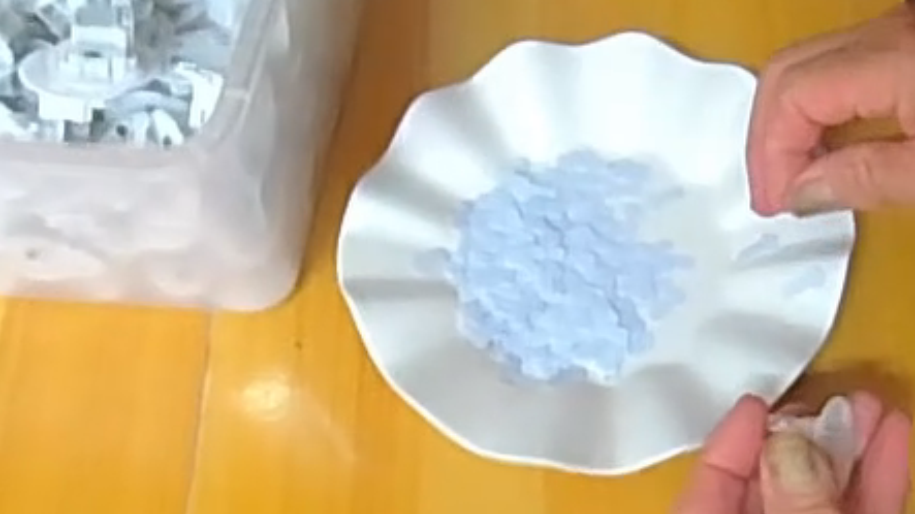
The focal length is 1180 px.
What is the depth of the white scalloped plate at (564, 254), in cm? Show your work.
Endpoints: (336, 251), (854, 251)
Actual size ≈ 20.0 cm
Size in pixels = 854 - 336 = 518 px
Depth = focal length · actual size / size in pixels = 1180 · 20.0 / 518 = 45.6 cm
